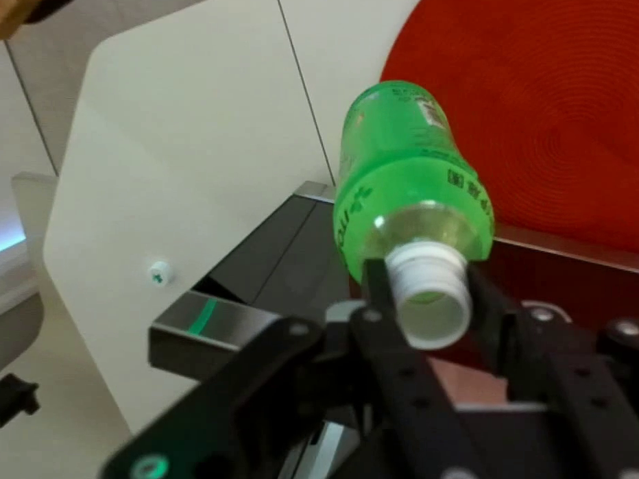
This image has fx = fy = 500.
pixel of the white table: (180, 140)
red mat (x, y): (571, 120)
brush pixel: no brush in this image
range the spot at (267, 163) to the spot at (143, 356): 370mm
